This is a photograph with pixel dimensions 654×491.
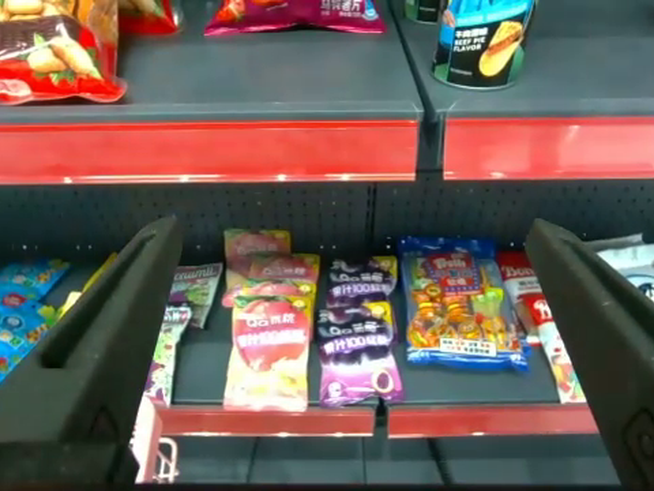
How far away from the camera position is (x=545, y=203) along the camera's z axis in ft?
2.377

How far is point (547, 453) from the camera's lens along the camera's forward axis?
93.0cm

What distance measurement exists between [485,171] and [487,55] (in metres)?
0.082

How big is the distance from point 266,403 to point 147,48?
43.1 centimetres

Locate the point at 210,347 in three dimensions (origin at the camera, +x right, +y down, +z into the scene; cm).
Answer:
(-17.1, 15.0, 64.8)

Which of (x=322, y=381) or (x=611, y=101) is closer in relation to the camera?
(x=611, y=101)

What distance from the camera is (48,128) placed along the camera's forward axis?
0.979ft

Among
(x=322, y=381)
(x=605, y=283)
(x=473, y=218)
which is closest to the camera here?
(x=605, y=283)

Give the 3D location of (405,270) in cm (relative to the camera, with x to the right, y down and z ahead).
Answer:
(12.3, 4.1, 70.1)

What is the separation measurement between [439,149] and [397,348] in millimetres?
393

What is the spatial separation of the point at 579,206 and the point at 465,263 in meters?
0.218

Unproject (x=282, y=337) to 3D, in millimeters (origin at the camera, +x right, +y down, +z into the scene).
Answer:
(-62, 131, 623)

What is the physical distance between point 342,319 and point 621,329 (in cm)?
58.7

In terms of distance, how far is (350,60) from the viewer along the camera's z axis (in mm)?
363

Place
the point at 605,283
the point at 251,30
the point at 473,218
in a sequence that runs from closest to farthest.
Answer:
the point at 605,283
the point at 251,30
the point at 473,218

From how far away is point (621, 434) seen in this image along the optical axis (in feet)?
0.285

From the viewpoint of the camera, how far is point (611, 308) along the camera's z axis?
3.62 inches

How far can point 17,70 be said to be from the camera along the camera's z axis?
305 millimetres

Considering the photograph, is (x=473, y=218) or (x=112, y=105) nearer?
(x=112, y=105)

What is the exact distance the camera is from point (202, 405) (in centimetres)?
58.3

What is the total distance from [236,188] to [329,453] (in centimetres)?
59.6

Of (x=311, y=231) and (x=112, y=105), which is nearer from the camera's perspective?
(x=112, y=105)

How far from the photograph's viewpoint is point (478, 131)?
28.9 centimetres
